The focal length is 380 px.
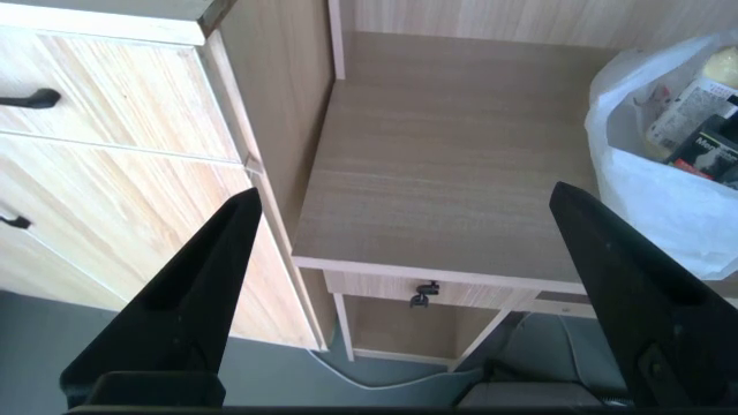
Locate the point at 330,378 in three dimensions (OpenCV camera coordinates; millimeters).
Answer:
(-113, 437, 1036)

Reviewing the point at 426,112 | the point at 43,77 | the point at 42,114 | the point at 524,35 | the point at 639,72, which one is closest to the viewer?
the point at 43,77

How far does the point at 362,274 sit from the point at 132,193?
0.988 feet

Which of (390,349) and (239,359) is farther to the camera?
(239,359)

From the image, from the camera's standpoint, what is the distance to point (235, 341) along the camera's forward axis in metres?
1.092

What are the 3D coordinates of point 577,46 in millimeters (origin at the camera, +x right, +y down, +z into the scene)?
(368, -306, 690)

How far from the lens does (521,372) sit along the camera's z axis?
1049 millimetres

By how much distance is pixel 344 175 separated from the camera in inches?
20.24

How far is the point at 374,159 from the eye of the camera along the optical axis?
532 mm

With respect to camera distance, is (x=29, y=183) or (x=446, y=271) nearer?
(x=446, y=271)

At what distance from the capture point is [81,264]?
737 mm

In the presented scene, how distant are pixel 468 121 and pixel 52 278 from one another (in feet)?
3.302

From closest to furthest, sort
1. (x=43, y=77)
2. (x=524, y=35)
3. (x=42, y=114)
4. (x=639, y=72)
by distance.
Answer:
(x=43, y=77) < (x=42, y=114) < (x=639, y=72) < (x=524, y=35)

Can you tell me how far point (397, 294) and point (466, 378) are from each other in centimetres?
63.0

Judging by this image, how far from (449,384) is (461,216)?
2.342ft

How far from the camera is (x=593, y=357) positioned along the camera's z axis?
42.25 inches

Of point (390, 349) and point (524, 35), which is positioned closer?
point (524, 35)

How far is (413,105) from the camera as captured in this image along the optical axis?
597 mm

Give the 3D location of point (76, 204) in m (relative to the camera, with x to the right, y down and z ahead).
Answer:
(-0.401, -0.016, 0.516)

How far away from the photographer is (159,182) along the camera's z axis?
0.432 meters

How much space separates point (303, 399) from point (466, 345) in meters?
0.461

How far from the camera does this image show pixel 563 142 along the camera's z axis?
0.562 metres

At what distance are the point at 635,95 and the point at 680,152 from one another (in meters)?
0.148
